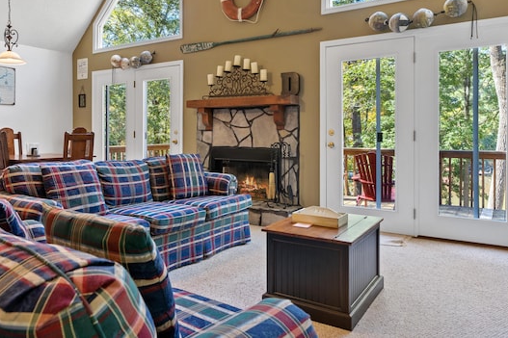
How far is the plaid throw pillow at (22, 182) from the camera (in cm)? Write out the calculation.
Edge pixels: (0, 180), (42, 180)
True size: about 31.1 cm
Apparent size = 42 - 0 = 42 px
Focal length: about 410 px
Depth = focal length * true size / apparent size = 410 * 31.1 / 42 = 303.6 cm
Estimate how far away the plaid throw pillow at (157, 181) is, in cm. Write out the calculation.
Edge pixels: (155, 156), (164, 201)
True size: about 40.6 cm
Apparent size = sqrt((164 - 155)^2 + (201 - 156)^2) = 46 px
Depth = focal length * true size / apparent size = 410 * 40.6 / 46 = 361.9 cm
